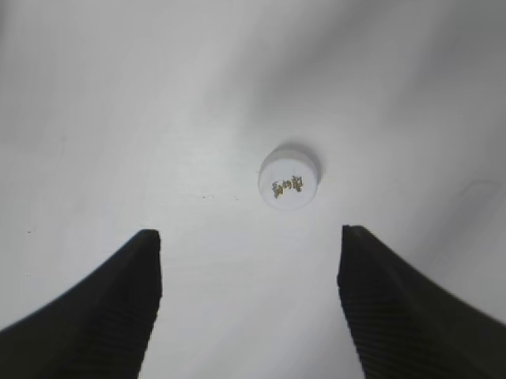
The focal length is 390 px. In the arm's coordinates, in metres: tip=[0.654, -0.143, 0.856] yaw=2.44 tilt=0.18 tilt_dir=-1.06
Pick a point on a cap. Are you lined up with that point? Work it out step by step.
Cap: pixel (288, 182)
Spot straight below the gripper: (268, 190)
Error right in the image ≈ 0.009 m
Error up in the image ≈ 0.005 m
Image right, in the arm's axes = (cos(yaw), sin(yaw)) = (cos(2.44), sin(2.44)) = (-0.764, 0.645)
Image up, in the arm's axes = (-sin(yaw), cos(yaw)) = (-0.645, -0.764)
Move = error right × image right + error up × image up = 0.009 × (-0.764, 0.645) + 0.005 × (-0.645, -0.764) = (-0.010, 0.002) m
Goal = tip + move = (0.654, -0.143) + (-0.010, 0.002) = (0.644, -0.141) m
Length of the move = √((-0.010)² + 0.002²) = 0.010 m
Lined up (within 0.02 m)? 0.010 < 0.02, so yes
